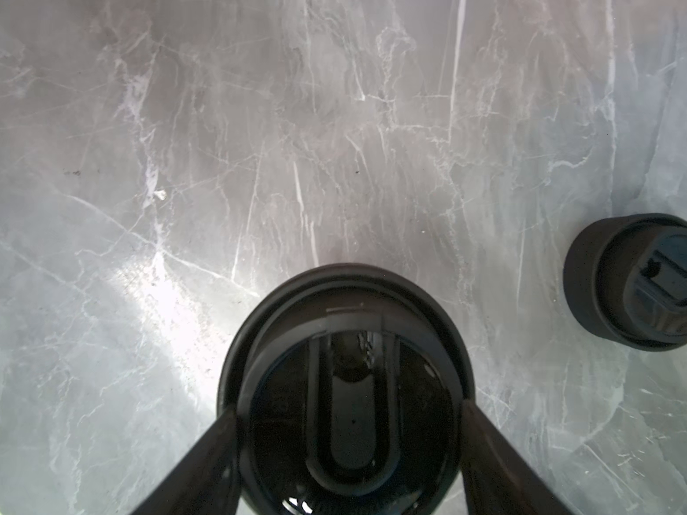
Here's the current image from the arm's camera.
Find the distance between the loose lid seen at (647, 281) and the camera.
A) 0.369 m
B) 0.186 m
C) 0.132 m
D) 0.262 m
B)

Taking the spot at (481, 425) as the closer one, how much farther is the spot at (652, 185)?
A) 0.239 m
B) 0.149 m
B)

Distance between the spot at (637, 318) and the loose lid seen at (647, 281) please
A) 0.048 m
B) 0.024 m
B)

